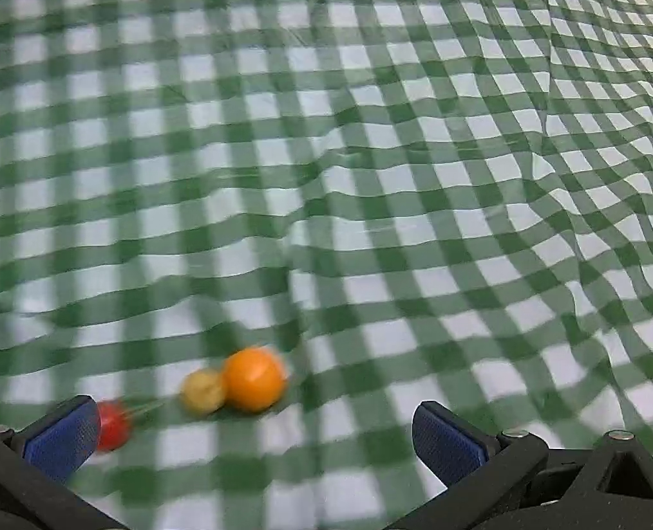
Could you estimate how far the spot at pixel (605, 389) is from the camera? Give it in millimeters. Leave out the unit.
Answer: 284
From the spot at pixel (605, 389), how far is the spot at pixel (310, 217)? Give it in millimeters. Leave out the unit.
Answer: 274
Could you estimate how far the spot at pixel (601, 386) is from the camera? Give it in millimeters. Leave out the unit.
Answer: 288
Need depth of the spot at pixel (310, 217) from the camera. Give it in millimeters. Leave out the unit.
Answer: 412
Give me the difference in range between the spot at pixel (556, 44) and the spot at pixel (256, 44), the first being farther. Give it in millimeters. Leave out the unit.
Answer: 86
